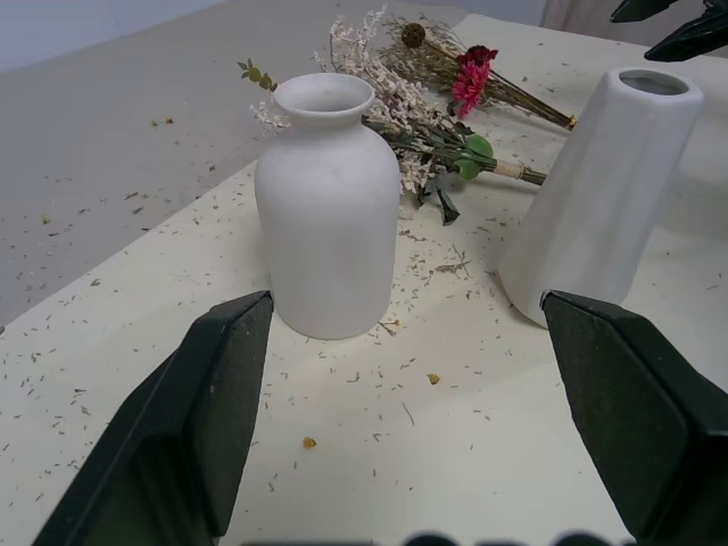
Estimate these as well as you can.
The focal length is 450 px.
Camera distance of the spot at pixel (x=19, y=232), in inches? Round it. Approx. 13 in.
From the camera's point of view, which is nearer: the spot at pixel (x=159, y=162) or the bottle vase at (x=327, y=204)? The bottle vase at (x=327, y=204).
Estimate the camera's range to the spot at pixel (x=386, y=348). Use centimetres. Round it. Approx. 27 cm.
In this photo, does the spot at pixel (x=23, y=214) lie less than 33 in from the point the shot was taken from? Yes.
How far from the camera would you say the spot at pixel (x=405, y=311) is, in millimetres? Approx. 289 mm.
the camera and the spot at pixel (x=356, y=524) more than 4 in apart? Yes.
